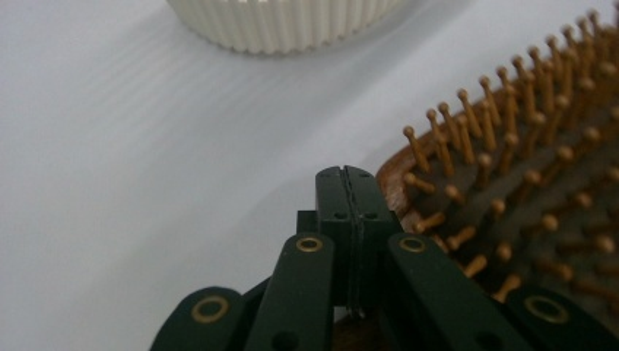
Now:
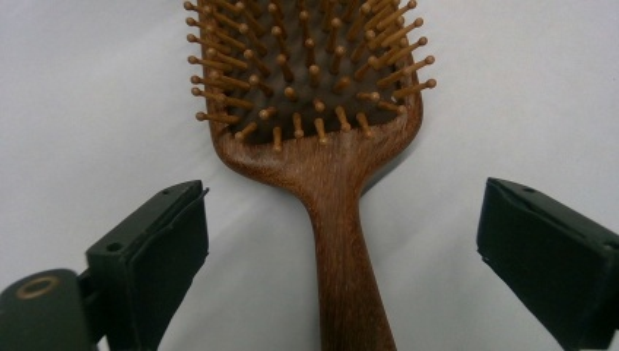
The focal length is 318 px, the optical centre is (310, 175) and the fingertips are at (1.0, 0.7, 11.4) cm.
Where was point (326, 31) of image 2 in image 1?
[579, 144]
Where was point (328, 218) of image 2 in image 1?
out of view
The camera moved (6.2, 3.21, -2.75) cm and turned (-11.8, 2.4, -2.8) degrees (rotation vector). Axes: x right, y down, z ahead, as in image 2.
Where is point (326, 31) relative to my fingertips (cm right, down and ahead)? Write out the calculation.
Same point in image 1: (579, 144)
Lens distortion: small
Corrected for the turn = (579, 144) rotated by (11.8, -2.4, 2.8) degrees = (569, 91)
Parallax in x = 569 - 326 = 243 px
Pixels from centre = 569 - 310 = 259 px
Depth = (focal length * move right - pixels from centre * move ahead) / parallax = (318 * 6.2 - 259 * (-2.75)) / 243 = (1971.6 - (-712.25)) / 243 = 2683.85 / 243 = 11.0 cm
Right of the camera = (x - centre x) * depth / focal length = (326 - 310) * 11.0 / 318 = 0.6 cm
Down from the camera = (y - centre y) * depth / focal length = (31 - 175) * 11.0 / 318 = -5.0 cm
From the fingertips = (right, down, depth) - fingertips = (0.6, -5.0, 11.0) - (1.0, 0.7, 11.4) = (-0.4, -5.7, -0.4) cm
Between the fingers? no
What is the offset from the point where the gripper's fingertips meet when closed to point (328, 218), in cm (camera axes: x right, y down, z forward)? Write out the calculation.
Same point in image 1: out of view, so can't triangulate
Depth by eye ≈ 11.0 cm
Right of the camera = (x - centre x) * depth / focal length = (328 - 310) * 11.0 / 318 = 0.6 cm
Down from the camera = (y - centre y) * depth / focal length = (218 - 175) * 11.0 / 318 = 1.5 cm
From the fingertips = (right, down, depth) - fingertips = (0.6, 1.5, 11.0) - (1.0, 0.7, 11.4) = (-0.4, 0.8, -0.4) cm
Between the fingers? yes
